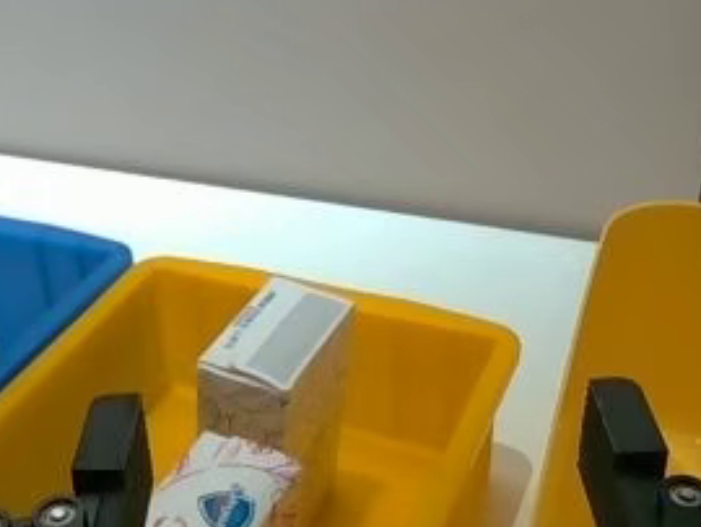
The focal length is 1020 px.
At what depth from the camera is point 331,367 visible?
0.363 m

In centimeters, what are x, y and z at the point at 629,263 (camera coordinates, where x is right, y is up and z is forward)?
(11.4, 0.0, 42.2)

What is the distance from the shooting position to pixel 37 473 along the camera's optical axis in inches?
15.81

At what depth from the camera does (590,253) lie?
0.617 metres

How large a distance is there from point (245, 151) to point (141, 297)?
238mm

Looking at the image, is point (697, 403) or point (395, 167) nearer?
point (697, 403)

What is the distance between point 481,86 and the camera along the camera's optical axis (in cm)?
60.4

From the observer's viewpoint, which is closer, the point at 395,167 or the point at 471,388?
the point at 471,388

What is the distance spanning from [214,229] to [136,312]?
18.6cm

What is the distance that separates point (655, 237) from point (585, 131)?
0.633 feet

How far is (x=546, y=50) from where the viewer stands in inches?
22.81

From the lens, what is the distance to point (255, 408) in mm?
327

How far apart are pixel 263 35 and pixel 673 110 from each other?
24.5 centimetres

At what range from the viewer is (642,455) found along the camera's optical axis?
163 millimetres

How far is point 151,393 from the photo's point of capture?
0.479 m

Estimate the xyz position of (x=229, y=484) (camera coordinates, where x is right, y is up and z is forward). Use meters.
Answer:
(-0.035, -0.063, 0.290)

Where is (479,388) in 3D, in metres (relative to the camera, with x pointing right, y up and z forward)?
(0.050, -0.049, 0.397)

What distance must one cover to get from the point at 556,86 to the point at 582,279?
0.365 feet

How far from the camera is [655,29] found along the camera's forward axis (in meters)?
0.554

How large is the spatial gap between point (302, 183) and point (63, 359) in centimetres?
29.5
